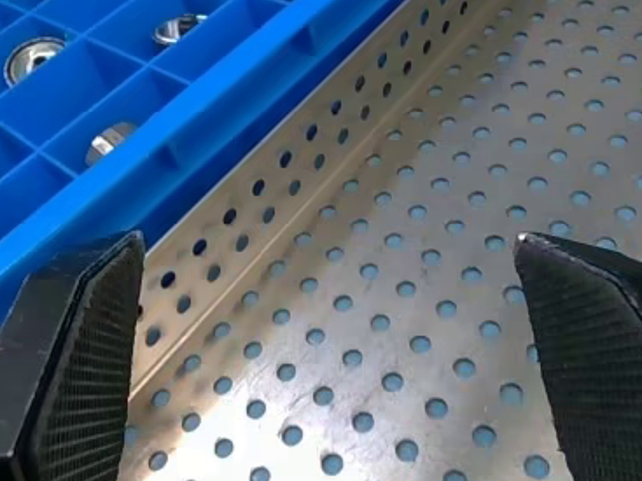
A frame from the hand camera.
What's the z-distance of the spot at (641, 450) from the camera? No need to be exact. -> 76 millimeters.
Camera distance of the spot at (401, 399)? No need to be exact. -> 201 millimeters.
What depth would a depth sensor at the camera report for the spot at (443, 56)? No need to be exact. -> 294 millimeters.
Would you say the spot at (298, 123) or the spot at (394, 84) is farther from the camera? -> The spot at (394, 84).
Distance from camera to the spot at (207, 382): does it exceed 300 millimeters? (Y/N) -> N.
